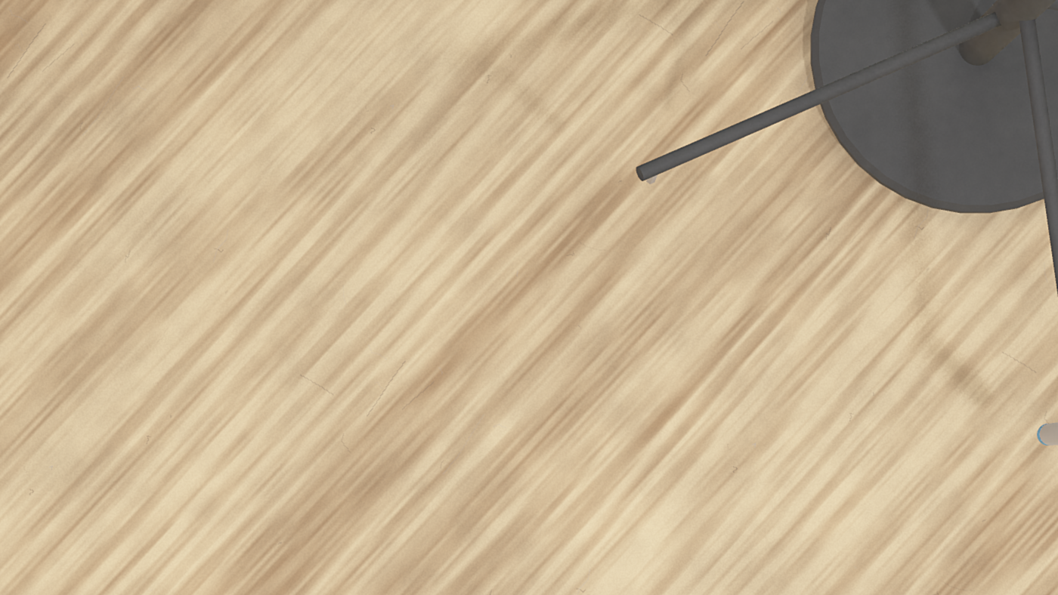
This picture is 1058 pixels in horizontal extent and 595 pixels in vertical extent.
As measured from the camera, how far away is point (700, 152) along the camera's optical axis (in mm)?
1353

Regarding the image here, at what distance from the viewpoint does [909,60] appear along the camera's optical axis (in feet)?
4.53

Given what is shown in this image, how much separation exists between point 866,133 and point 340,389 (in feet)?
0.88

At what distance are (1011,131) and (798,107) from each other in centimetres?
18.4

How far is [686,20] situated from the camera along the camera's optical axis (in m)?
1.53

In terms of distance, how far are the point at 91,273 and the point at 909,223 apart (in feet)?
1.24

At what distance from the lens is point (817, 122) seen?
60.14 inches

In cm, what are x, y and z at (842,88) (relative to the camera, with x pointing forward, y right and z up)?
(137.2, 13.0, 8.7)

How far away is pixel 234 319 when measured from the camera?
152.3 centimetres

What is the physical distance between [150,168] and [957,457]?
396mm

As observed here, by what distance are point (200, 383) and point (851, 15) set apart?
0.34m

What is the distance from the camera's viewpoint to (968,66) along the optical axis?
1515 millimetres

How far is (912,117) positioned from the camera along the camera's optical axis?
151.4 centimetres

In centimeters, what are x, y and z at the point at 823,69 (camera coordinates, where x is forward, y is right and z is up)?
(151.5, 13.5, 10.5)

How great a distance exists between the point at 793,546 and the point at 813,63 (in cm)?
22.3

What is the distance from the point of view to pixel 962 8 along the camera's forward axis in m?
1.52

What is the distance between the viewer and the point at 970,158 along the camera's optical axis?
151.3 cm

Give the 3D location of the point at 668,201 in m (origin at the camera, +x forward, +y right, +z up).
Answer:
(1.526, 0.065, 0.045)
